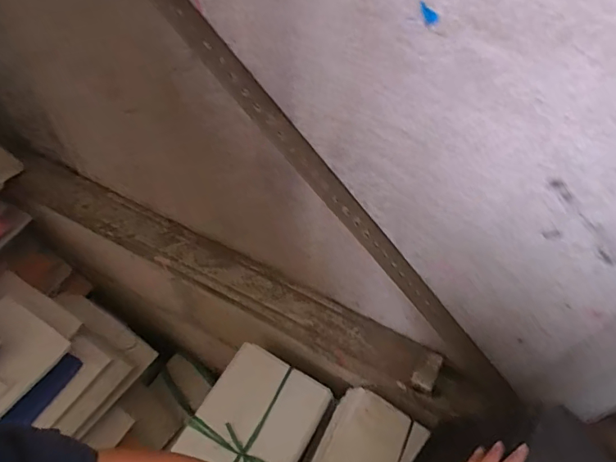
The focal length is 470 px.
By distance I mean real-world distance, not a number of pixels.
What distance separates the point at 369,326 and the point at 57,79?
594 mm

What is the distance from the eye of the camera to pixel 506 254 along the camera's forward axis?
481 millimetres

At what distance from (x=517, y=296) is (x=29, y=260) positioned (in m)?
0.870

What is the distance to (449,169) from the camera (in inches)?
16.92

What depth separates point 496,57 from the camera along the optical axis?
0.335 meters

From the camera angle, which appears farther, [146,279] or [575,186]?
[146,279]

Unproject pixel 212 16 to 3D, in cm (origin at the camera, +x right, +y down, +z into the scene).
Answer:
(-9.2, -20.7, 45.4)

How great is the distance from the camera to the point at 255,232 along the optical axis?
28.22 inches

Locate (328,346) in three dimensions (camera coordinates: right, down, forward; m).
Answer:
(0.030, 0.173, 0.700)

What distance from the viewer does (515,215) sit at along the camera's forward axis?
0.435 meters

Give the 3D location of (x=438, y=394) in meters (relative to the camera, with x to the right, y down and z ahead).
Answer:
(0.189, 0.237, 0.680)

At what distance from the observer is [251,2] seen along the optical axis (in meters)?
0.415

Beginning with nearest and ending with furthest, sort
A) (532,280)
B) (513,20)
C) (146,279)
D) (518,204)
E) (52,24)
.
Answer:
(513,20)
(518,204)
(532,280)
(52,24)
(146,279)

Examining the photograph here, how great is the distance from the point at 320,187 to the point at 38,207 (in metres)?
0.629

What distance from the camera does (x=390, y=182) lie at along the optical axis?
48.7 cm

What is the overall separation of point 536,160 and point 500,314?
0.240 metres

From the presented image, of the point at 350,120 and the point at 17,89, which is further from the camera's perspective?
the point at 17,89

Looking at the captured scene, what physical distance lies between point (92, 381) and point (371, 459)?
21.68 inches

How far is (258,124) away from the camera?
0.516 m

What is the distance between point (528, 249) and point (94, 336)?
0.834 m

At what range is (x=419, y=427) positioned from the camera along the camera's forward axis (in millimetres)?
664

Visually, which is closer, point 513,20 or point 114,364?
point 513,20

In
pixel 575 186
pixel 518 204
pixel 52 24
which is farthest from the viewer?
pixel 52 24
